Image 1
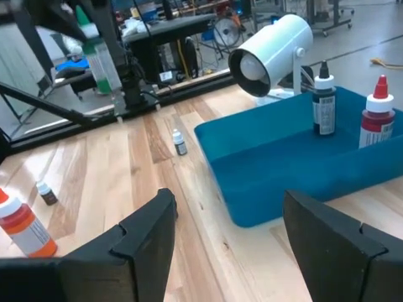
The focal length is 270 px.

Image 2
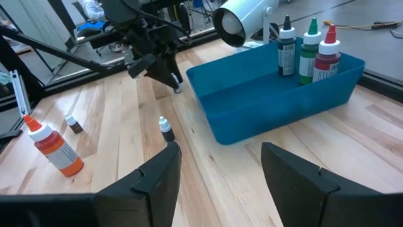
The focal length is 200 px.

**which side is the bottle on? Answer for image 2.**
left

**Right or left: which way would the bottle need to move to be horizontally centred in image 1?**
right

